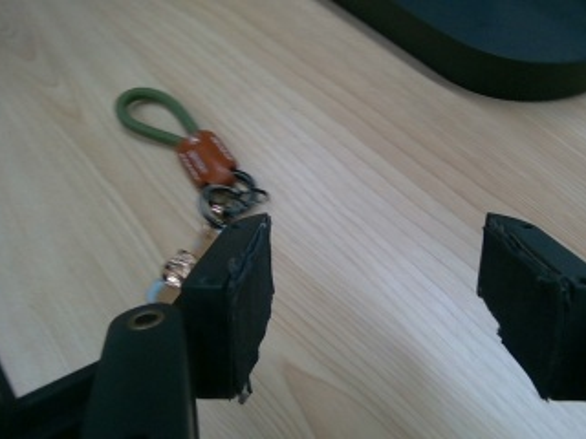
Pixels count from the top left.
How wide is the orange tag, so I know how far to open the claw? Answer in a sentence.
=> A gripper closing on the orange tag needs an opening of about 2.5 cm.
